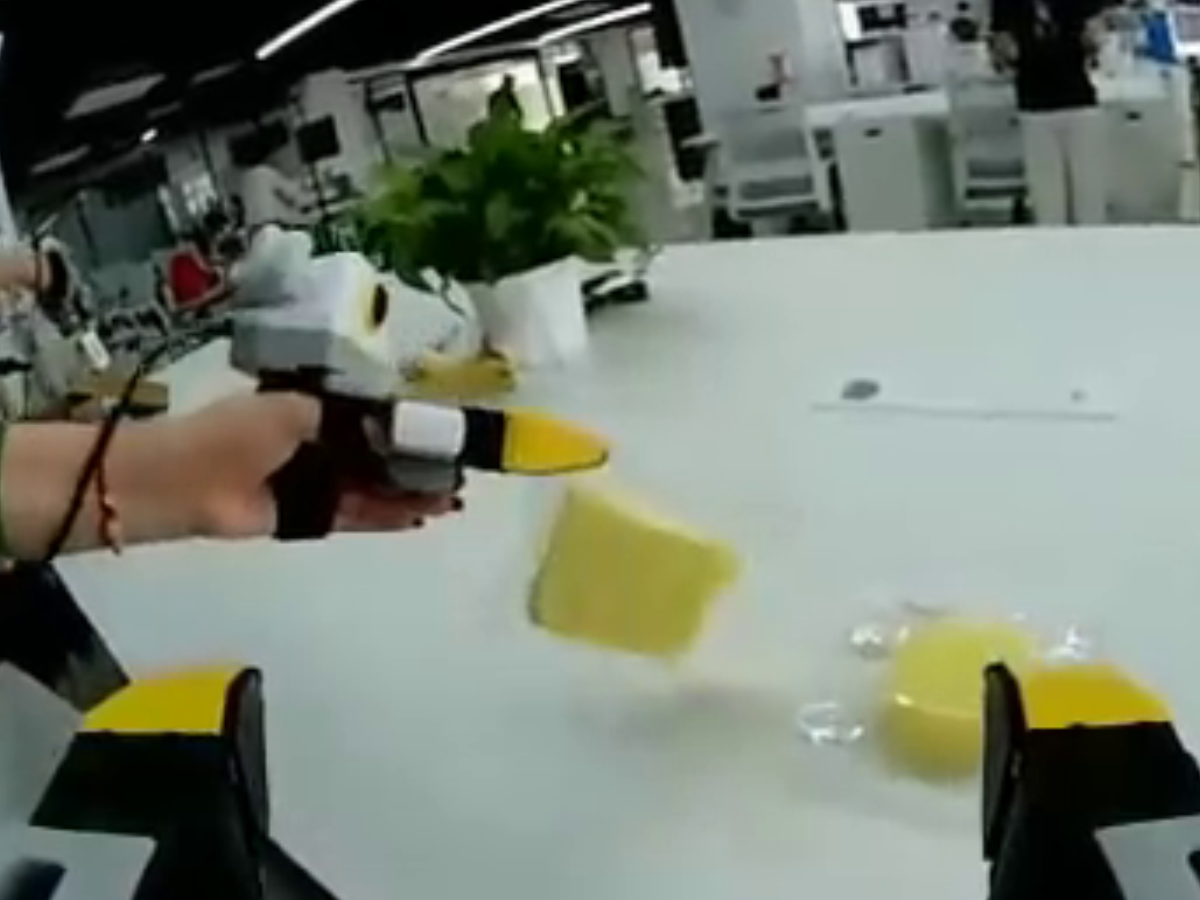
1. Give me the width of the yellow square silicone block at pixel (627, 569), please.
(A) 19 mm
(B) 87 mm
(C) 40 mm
(B)
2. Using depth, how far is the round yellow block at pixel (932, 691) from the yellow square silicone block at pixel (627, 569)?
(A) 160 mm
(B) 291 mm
(A)
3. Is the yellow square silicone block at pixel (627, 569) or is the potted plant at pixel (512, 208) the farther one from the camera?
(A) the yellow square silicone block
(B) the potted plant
(B)
